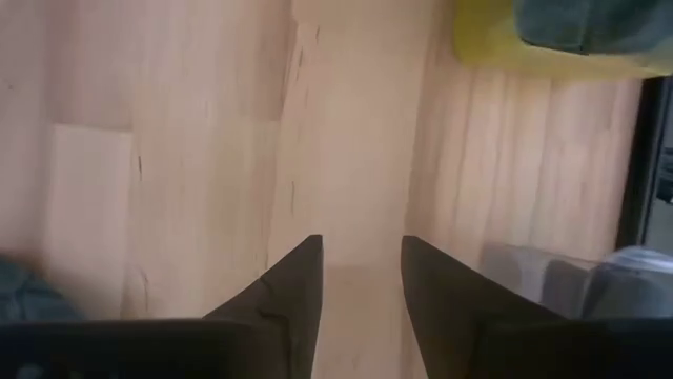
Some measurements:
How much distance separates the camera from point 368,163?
About 27 centimetres.
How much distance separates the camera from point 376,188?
About 27 centimetres.
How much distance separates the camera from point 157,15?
About 21 centimetres.
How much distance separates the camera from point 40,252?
About 20 centimetres.
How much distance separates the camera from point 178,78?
About 22 centimetres.
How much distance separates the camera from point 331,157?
About 26 centimetres.
